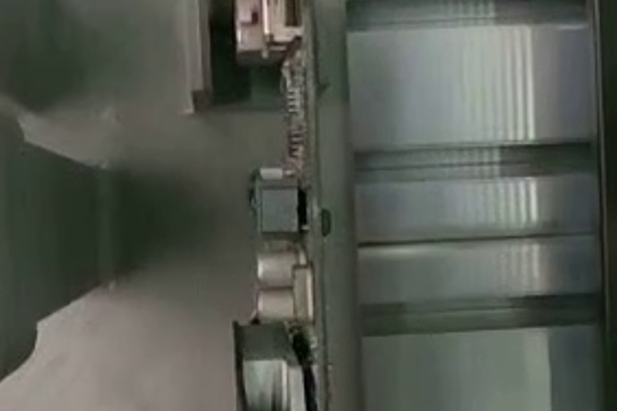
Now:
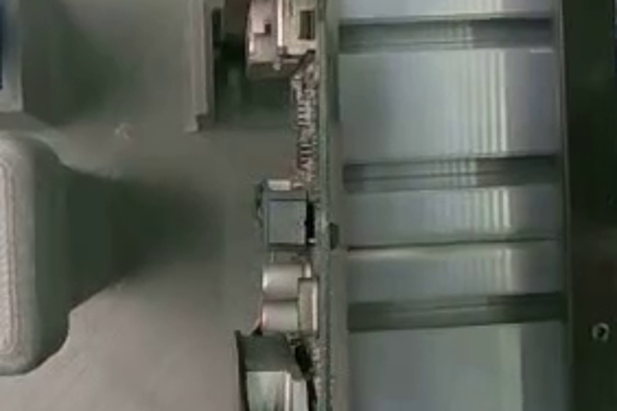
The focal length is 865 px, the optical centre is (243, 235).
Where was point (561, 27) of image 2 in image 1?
[596, 0]
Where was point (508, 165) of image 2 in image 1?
[537, 152]
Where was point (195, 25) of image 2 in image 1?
out of view
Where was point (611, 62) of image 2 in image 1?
out of view
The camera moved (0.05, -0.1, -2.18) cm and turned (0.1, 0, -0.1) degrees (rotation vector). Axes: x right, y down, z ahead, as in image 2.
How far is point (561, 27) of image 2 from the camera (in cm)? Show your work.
In image 1: (596, 0)
Lens distortion: small
Without the rotation = (596, 0) rotated by (-0.1, 0, 0.1) degrees = (596, 2)
Disparity in x = 596 - 561 = 35 px
Pixels from centre = 596 - 243 = 353 px
Depth = (focal length * move right - pixels from centre * move ahead) / disparity = (865 * 0.05 - 353 * (-2.18)) / 35 = (43.25 - (-769.54)) / 35 = 812.79 / 35 = 23.2 cm
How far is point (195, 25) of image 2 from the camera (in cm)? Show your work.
In image 1: out of view, so can't triangulate
Estimated depth ~ 20.1 cm
